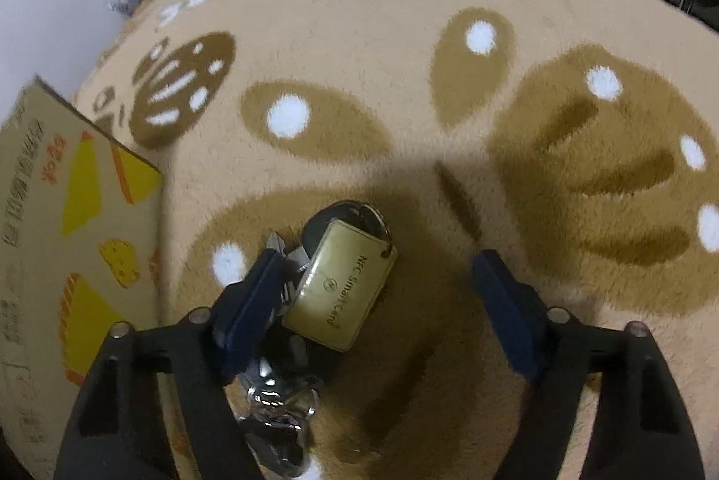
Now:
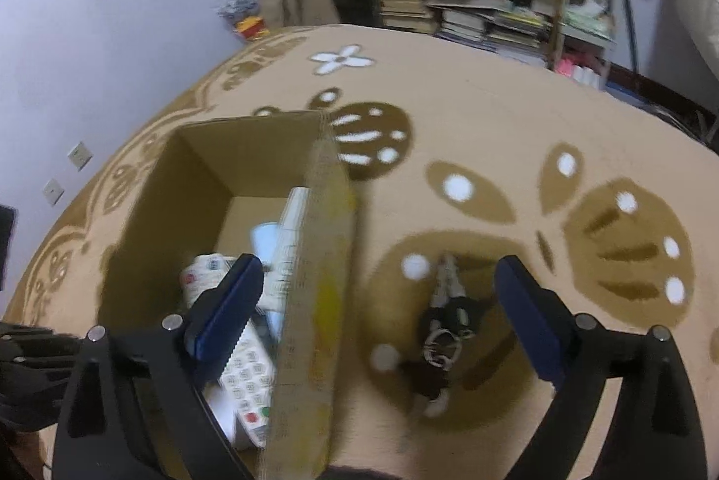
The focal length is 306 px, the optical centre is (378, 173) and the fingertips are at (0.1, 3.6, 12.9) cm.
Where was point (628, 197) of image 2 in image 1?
[603, 74]
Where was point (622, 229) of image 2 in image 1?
[607, 132]
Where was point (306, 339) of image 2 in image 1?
[58, 405]
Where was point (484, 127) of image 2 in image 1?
[336, 17]
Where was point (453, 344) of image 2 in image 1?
[301, 394]
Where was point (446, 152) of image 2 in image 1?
[272, 67]
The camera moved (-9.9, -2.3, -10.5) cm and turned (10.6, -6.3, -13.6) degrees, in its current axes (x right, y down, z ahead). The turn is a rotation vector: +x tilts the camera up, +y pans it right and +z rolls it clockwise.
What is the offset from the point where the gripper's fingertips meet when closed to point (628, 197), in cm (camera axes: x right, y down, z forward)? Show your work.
In image 1: (603, 74)
Lens distortion: too large to triangulate
Depth ≈ 22.7 cm
Right of the camera ≈ 24.7 cm
Down from the camera ≈ 2.4 cm
From the fingertips = (right, down, depth) − fingertips = (24.7, 2.4, 22.7) − (0.1, 3.6, 12.9) = (24.6, -1.2, 9.8) cm
Is that point where the fingertips would close? no
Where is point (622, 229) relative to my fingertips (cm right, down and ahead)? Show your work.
In image 1: (607, 132)
Lens distortion: too large to triangulate
Depth ≈ 21.0 cm
Right of the camera ≈ 22.3 cm
Down from the camera ≈ 5.2 cm
From the fingertips = (right, down, depth) − fingertips = (22.3, 5.2, 21.0) − (0.1, 3.6, 12.9) = (22.2, 1.6, 8.1) cm
Is that point where the fingertips would close? no
